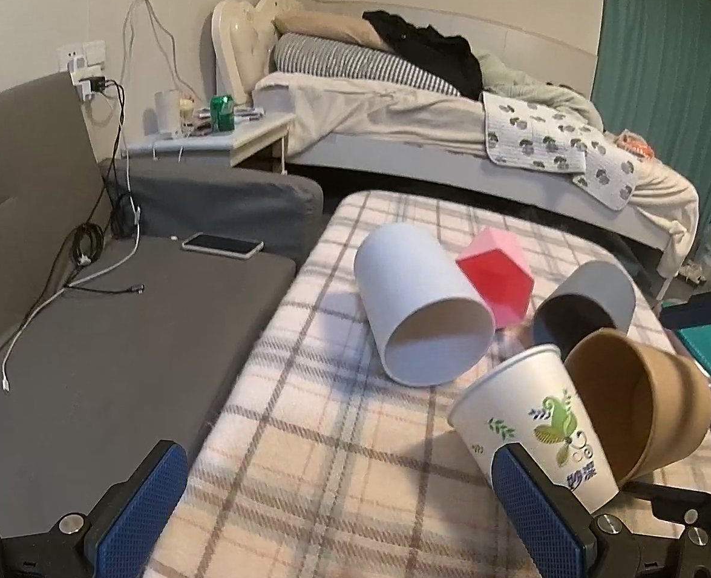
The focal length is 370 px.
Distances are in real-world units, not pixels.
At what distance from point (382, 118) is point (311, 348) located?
4.143ft

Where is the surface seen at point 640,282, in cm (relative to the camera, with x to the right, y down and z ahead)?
(144.8, -8.9, 149.3)

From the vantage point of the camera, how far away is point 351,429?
19.9 centimetres

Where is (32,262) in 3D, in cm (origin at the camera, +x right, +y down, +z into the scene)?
(-61.4, -7.7, 51.8)

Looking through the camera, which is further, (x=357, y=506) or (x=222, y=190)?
(x=222, y=190)

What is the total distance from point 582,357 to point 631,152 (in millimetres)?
1634

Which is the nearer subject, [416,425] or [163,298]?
[416,425]

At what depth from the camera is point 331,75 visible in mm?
1362

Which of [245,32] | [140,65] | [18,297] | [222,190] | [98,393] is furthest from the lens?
[245,32]

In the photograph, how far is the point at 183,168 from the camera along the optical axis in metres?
0.747

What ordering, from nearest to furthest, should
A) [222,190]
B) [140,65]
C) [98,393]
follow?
[98,393] < [222,190] < [140,65]

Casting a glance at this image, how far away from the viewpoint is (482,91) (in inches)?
54.37

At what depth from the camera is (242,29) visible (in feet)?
3.934

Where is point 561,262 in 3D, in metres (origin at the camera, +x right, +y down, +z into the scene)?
(0.249, -0.039, 0.403)

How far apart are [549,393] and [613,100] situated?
10.621 ft

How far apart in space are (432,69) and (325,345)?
1486mm

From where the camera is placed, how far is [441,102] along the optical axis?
1260mm

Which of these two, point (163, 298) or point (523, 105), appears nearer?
point (163, 298)

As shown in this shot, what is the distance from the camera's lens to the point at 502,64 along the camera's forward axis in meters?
1.605

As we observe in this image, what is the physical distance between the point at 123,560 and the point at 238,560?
0.328 ft

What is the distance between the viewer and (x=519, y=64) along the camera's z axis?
220.4 cm

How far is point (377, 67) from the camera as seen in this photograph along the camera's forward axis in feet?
4.417

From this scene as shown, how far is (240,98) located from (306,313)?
138.7 cm
